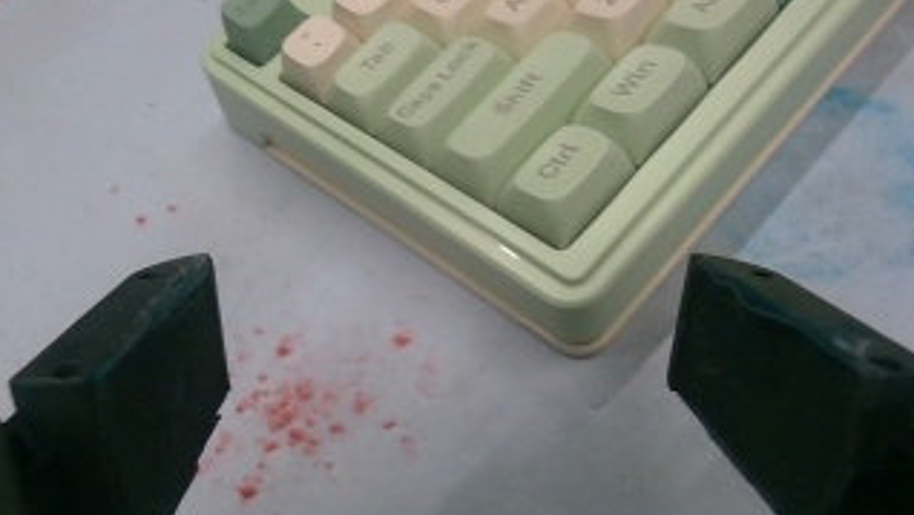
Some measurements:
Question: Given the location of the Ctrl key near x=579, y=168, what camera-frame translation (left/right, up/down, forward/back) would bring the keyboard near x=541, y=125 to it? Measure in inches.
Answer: Right by 0.2 inches; down by 0.5 inches; back by 0.4 inches.

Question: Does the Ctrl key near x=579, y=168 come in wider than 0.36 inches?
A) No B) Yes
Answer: B)

